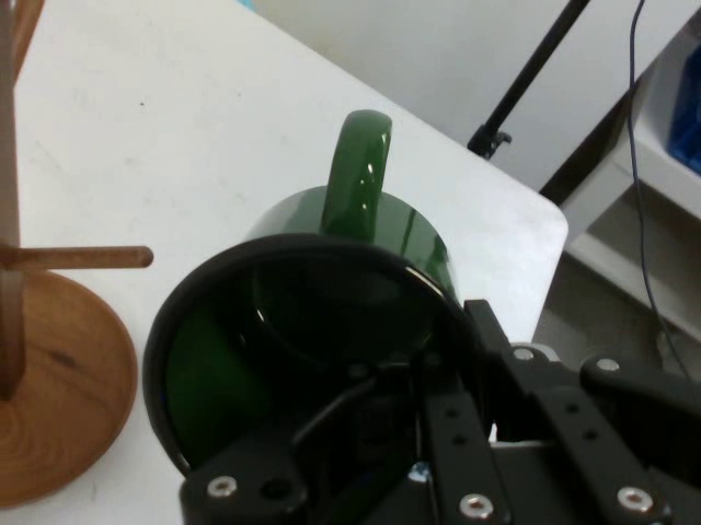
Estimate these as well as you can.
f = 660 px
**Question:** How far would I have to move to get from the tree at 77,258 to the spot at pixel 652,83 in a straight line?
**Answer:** 119.0 cm.

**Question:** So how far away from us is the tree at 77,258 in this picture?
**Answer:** 27.4 cm.

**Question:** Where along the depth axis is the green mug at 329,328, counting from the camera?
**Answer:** 22.9 cm.

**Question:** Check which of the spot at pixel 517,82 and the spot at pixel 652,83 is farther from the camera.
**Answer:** The spot at pixel 652,83.

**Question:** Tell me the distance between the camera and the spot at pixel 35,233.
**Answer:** 45.7 cm.

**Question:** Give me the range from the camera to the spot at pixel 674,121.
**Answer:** 114.9 cm.

